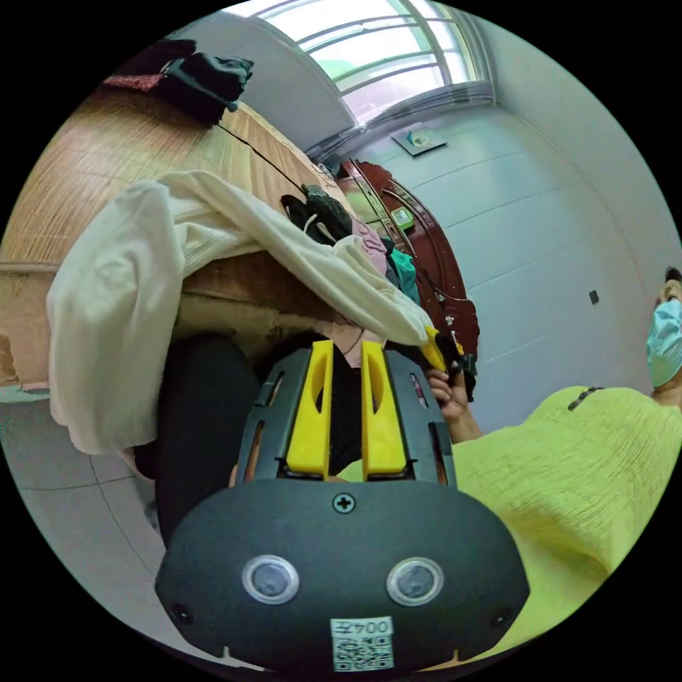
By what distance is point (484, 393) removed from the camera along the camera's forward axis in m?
1.31

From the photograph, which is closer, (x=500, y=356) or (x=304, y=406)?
(x=304, y=406)

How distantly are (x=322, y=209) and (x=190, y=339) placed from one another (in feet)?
2.20

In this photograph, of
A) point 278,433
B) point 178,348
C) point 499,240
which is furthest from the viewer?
point 499,240

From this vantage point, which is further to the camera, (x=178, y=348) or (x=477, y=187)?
(x=477, y=187)

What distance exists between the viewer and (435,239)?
4.232ft

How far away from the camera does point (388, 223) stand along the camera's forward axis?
4.408 feet

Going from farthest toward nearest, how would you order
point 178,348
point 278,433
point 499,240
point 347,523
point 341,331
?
point 499,240
point 341,331
point 178,348
point 278,433
point 347,523

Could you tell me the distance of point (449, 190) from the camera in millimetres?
1291

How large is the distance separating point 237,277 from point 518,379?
1.79 m

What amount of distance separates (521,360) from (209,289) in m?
1.80

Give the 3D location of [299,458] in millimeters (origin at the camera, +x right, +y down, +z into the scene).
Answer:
(-16, 39, 63)

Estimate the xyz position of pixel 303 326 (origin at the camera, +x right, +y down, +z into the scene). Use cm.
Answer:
(-8.7, -4.5, 41.5)

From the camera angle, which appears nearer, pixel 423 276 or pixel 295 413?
pixel 295 413

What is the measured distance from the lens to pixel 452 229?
132.4cm

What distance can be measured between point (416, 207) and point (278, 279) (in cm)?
158.6

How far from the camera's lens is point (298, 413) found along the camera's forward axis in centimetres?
7.8

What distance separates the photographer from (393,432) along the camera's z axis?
0.236 ft

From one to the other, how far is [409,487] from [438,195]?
2.05 metres

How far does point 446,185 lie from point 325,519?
2.15 meters

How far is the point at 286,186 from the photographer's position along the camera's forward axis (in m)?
0.59

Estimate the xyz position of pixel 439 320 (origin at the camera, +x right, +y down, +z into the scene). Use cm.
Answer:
(61.4, -17.9, 121.6)

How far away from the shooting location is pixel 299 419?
0.08m
